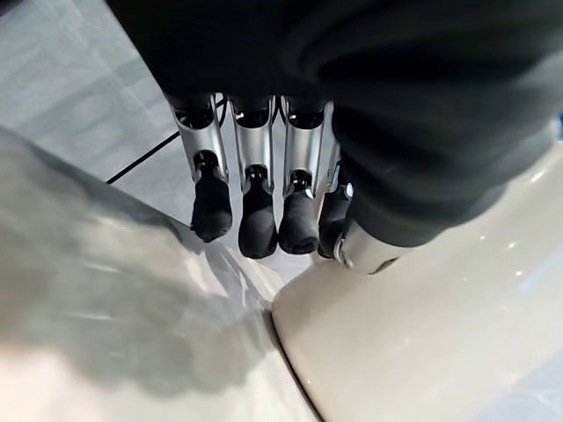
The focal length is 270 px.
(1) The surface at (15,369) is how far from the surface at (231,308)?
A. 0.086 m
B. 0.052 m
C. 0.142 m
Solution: A
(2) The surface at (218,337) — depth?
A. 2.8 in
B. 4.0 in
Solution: B
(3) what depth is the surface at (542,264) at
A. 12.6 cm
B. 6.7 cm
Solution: A
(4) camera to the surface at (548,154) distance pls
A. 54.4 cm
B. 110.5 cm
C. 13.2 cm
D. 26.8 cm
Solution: C
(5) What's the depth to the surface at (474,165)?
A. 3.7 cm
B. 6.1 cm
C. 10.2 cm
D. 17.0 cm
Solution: B
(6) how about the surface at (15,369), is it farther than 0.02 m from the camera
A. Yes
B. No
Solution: A
